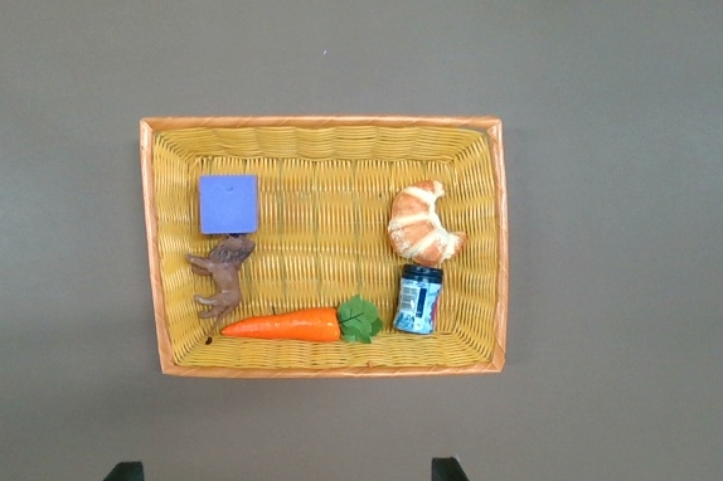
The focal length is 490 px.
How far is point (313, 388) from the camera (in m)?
0.617
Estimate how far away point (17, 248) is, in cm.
59.2
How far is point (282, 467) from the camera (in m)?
0.626
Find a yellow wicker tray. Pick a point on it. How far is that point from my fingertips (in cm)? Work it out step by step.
Where the fingertips would meet: at (290, 466), depth ≈ 16.4 cm
Yellow wicker tray: at (158, 237), depth ≈ 53.2 cm
Forward = object depth - fingertip depth = 53.2 - 16.4 = 36.8 cm
Right of the fingertips ≈ -16.9 cm
Down from the fingertips ≈ -11.6 cm
Straight-line distance = √(forward² + right² + down²) = √(36.8² + (-16.9)² + (-11.6)²) = 42.1 cm
